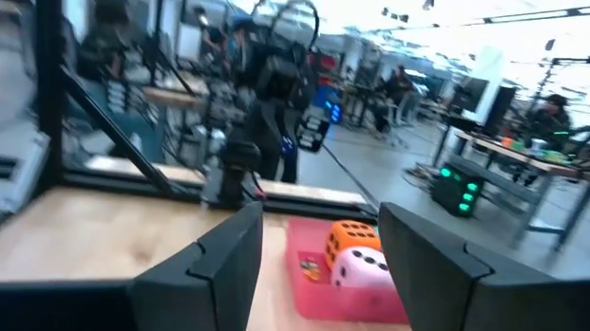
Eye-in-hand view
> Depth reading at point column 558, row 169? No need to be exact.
~9 feet
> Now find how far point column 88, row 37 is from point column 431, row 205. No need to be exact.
~11 feet
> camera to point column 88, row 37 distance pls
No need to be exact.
~6 feet
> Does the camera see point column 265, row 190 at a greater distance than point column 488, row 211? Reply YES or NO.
NO
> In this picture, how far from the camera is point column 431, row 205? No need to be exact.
~11 feet
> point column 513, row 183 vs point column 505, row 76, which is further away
Point column 505, row 76
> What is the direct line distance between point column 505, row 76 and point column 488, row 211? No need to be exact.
~7 feet
